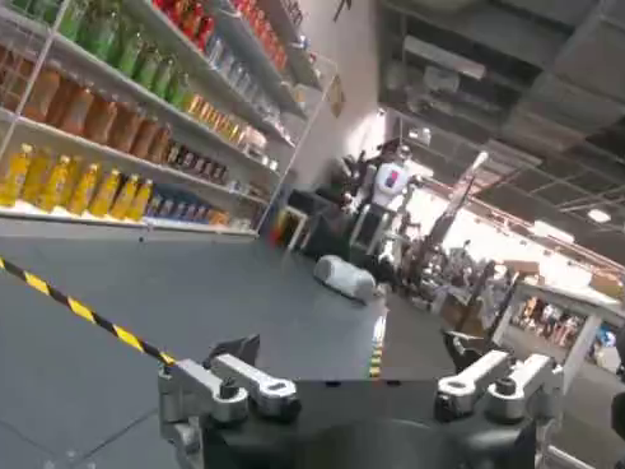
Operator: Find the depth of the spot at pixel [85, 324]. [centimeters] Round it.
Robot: 130 centimeters
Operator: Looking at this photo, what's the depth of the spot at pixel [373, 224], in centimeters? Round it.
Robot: 467 centimeters
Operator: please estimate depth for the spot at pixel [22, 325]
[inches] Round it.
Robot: 44 inches
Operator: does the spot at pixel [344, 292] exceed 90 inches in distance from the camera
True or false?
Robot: true
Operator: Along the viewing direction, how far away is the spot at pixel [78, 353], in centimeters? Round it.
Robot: 113 centimeters
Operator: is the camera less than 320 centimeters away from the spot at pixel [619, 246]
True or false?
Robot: false
